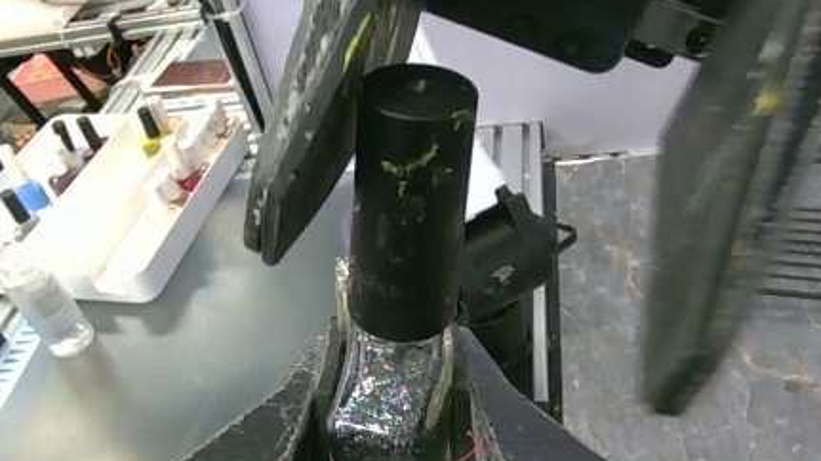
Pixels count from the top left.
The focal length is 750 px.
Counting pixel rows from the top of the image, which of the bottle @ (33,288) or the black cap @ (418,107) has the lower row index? the black cap
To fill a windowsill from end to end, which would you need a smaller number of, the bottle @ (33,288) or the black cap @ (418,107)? the bottle
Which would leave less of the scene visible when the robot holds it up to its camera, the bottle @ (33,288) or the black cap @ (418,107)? the bottle
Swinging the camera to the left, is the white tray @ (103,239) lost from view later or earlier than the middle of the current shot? later
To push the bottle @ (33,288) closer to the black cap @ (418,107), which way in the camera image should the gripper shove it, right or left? right
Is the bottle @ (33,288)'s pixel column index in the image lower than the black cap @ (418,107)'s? yes
